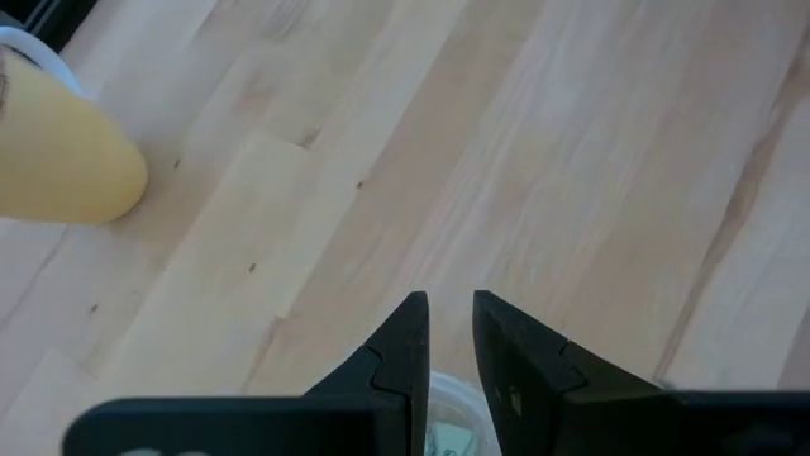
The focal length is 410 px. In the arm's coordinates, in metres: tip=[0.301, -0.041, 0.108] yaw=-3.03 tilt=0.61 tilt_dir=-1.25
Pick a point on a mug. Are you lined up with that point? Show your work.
Mug: at (71, 160)
Going straight down, the gripper lands at: (459, 320)
Gap right in the picture ≈ -0.210 m
Gap up in the picture ≈ 0.086 m
Picture right, in the arm's axes = (cos(yaw), sin(yaw)) = (cos(-3.03), sin(-3.03)) = (-0.994, -0.111)
Picture up, in the arm's axes = (-sin(yaw), cos(yaw)) = (0.111, -0.994)
Move = gap right * picture right + gap up * picture up = -0.210 * (-0.994, -0.111) + 0.086 * (0.111, -0.994) = (0.218, -0.062) m
Goal = tip + move = (0.301, -0.041) + (0.218, -0.062) = (0.519, -0.103) m
Length of the move = sqrt(0.218^2 + (-0.062)^2) = 0.227 m
Lined up (within 0.02 m)? 0.227 >= 0.02, so no
